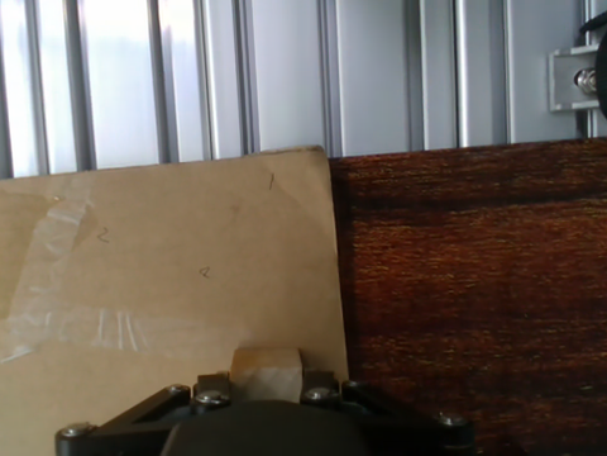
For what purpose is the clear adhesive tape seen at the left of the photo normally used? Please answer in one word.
Sticking
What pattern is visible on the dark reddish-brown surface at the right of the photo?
Wood grain
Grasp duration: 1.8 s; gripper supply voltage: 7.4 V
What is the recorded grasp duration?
1.8 s
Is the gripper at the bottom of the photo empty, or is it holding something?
Holding a block
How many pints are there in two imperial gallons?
There are 16 pints in two imperial gallons.
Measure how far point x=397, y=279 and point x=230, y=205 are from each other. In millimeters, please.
Close to 89 millimetres.
